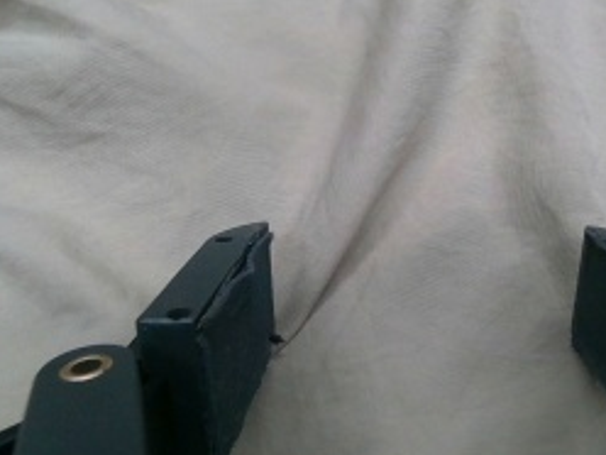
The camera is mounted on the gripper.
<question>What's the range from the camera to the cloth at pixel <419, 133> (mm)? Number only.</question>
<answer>159</answer>
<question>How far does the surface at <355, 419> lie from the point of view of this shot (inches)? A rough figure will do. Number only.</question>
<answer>5</answer>
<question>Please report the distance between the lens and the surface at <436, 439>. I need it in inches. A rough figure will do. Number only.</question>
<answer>5</answer>
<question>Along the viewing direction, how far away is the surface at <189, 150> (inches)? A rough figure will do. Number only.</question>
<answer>7</answer>
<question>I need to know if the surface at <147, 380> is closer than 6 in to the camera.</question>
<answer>yes</answer>
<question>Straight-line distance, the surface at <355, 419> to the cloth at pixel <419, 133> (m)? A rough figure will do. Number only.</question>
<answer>0.08</answer>
